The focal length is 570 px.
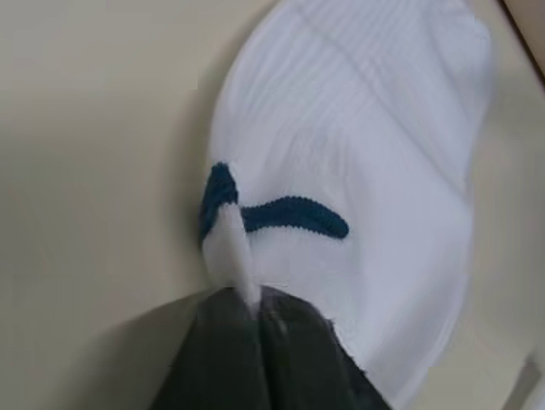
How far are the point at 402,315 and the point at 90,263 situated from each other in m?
0.072

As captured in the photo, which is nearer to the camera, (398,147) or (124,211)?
(124,211)

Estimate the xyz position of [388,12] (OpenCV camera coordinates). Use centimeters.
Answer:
(3.2, -5.3, 16.7)

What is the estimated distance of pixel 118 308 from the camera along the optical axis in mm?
93

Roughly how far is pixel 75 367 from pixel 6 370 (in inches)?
0.42

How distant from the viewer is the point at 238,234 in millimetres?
102

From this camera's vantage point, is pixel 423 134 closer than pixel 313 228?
No

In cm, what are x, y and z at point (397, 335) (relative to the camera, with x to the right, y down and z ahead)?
(2.7, 2.9, 12.7)

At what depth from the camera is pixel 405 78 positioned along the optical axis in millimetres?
163

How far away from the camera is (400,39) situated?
6.56 inches

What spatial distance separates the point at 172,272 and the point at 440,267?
74mm

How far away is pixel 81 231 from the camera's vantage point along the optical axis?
94mm

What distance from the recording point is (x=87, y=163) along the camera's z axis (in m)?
0.099

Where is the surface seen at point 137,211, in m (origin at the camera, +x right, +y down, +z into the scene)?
(-0.024, 0.001, 0.102)

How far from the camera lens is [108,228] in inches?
3.82

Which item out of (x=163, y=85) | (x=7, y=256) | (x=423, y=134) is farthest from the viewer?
(x=423, y=134)

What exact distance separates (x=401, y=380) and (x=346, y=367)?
0.058 m

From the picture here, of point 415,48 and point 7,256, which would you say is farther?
point 415,48

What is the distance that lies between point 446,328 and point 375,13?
85mm

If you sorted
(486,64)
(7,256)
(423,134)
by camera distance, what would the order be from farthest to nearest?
1. (486,64)
2. (423,134)
3. (7,256)

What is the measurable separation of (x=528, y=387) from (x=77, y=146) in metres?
0.148

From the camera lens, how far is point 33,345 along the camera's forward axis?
8.1cm

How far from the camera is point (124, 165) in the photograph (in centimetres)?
10.4
